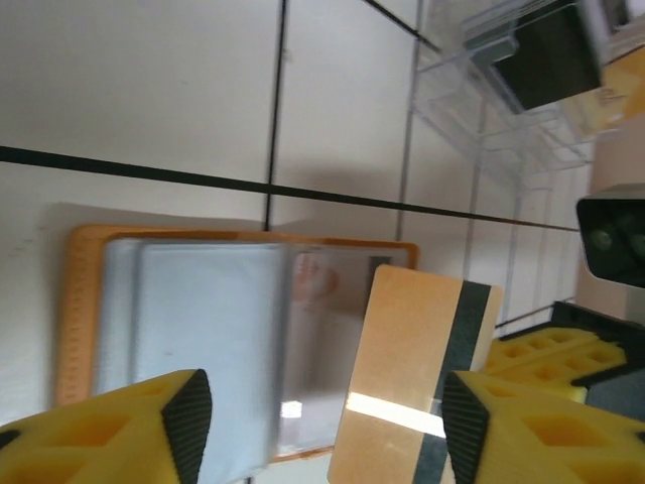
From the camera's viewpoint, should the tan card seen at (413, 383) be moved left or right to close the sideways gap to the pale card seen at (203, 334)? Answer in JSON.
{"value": "left"}
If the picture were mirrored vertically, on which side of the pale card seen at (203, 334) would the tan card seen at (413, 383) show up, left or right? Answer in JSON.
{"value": "right"}
